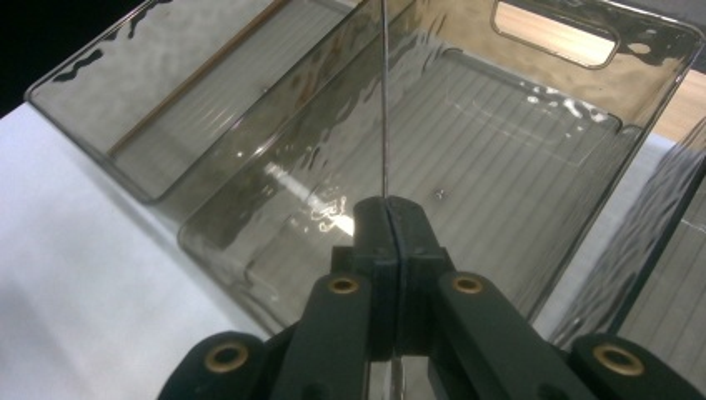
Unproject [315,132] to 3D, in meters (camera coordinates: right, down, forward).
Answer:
(-0.022, -0.043, 0.226)

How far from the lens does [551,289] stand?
0.146 meters

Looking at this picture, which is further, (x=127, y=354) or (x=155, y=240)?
(x=155, y=240)

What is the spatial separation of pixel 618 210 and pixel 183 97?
1.155ft

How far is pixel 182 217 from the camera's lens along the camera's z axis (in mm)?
207

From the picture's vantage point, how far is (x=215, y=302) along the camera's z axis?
0.790ft

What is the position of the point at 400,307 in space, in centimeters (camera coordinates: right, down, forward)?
(1.1, 2.3, 7.9)

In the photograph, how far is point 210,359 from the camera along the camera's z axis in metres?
0.056

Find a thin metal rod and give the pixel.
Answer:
[383, 100]

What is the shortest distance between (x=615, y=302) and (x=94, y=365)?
11.61 inches

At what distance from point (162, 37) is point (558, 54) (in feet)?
1.007

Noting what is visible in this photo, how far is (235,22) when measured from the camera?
1.117ft

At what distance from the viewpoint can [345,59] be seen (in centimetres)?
23.9

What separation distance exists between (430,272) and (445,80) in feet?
0.832

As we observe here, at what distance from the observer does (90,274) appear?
0.262 m

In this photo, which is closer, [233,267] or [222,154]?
[222,154]

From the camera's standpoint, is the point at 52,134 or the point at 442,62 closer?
the point at 442,62

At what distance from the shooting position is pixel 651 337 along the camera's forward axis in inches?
7.75
